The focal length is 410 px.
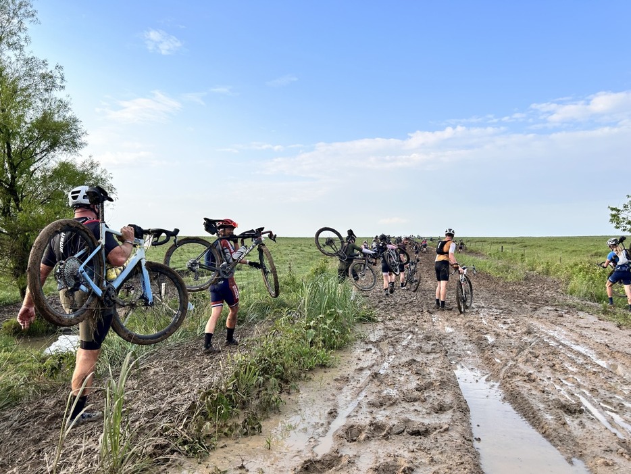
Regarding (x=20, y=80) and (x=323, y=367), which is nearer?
(x=323, y=367)

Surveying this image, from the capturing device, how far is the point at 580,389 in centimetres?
505

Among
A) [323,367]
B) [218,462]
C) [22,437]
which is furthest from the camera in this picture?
[323,367]

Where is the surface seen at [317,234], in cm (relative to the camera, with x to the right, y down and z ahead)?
(8, -9, 1306)

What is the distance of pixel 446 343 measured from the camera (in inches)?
295

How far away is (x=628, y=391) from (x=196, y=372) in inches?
219

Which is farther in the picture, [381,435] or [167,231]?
[167,231]

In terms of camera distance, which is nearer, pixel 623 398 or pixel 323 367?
pixel 623 398

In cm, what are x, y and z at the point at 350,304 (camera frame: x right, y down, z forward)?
(76, 147, 884)

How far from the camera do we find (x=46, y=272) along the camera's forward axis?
3814mm

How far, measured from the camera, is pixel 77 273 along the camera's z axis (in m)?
3.92

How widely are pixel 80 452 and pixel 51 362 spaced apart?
4312 mm

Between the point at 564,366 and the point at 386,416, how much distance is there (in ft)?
10.9

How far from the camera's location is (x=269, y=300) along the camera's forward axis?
393 inches

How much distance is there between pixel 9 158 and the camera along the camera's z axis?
18.2m

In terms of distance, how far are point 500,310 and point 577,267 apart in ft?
29.7

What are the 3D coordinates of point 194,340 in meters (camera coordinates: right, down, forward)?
(-2.33, 1.99, 7.81)

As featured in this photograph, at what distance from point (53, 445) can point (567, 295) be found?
14.6 meters

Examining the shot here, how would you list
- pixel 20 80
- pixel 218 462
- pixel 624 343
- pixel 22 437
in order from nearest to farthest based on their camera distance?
1. pixel 218 462
2. pixel 22 437
3. pixel 624 343
4. pixel 20 80

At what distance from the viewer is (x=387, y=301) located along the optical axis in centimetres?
1225

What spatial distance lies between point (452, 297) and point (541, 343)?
5.62 metres

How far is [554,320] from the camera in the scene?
935 cm

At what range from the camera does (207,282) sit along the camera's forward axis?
6.44 m
